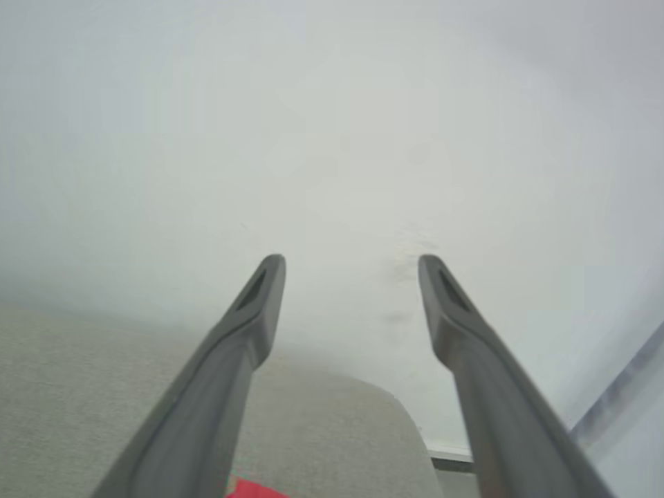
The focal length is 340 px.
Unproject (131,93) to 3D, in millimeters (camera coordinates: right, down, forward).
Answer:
(-252, -196, 427)

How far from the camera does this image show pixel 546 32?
0.400m

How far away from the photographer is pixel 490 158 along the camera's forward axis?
1.518 feet

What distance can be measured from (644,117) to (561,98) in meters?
0.132

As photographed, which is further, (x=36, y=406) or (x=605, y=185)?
(x=605, y=185)

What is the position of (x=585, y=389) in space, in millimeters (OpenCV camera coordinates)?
(515, 286, 649)

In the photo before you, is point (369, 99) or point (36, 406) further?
point (369, 99)

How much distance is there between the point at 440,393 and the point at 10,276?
2.440ft

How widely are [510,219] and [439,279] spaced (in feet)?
1.565

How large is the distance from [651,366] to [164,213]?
0.884 m

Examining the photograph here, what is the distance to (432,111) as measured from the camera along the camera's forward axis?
43.9cm

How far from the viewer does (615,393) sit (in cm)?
62.8

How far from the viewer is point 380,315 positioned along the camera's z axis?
0.564 metres

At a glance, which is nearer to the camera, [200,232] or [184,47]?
[184,47]

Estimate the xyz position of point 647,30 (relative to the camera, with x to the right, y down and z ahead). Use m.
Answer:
(0.410, -0.286, 0.394)

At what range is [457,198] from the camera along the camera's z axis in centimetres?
48.6

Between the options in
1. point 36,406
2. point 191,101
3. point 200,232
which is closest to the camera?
point 36,406

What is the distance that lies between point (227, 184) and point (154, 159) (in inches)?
3.87

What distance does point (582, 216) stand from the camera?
0.496 meters

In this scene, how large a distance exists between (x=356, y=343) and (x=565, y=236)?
0.381 m

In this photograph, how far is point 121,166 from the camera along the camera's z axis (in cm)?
46.0

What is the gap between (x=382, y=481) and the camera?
1.096 feet

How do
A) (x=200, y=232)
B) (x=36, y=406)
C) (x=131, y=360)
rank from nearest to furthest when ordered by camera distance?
(x=36, y=406)
(x=131, y=360)
(x=200, y=232)
